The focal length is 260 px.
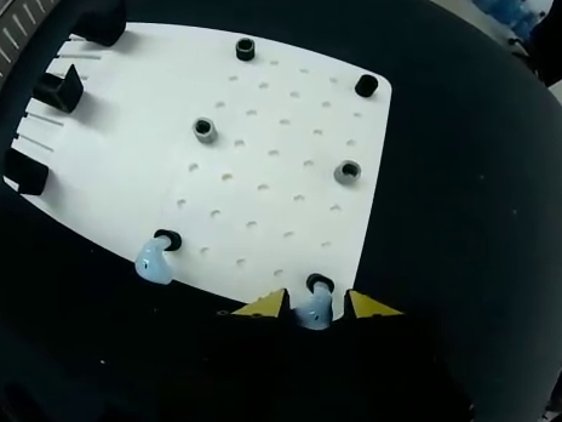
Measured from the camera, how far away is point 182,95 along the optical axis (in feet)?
0.449

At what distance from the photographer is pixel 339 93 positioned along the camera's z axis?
0.143 m

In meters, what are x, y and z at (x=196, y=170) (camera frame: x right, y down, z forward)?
(-0.046, -0.021, 0.132)

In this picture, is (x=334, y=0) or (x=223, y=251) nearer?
(x=223, y=251)

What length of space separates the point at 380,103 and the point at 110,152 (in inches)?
6.86

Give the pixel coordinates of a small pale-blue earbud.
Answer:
(313, 315)

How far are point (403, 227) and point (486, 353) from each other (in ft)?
0.476

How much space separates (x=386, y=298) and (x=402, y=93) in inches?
5.62

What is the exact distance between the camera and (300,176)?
0.445ft

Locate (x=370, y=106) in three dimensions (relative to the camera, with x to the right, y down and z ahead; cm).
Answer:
(5.5, -6.6, 14.4)

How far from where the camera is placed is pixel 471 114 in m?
0.161

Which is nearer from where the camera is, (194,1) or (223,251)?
(223,251)

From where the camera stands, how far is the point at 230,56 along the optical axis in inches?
5.58

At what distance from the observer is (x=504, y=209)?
0.499 feet

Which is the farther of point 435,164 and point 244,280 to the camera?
point 435,164

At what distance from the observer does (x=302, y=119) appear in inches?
5.49

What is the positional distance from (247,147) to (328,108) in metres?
0.054

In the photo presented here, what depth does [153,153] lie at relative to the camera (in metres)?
0.132
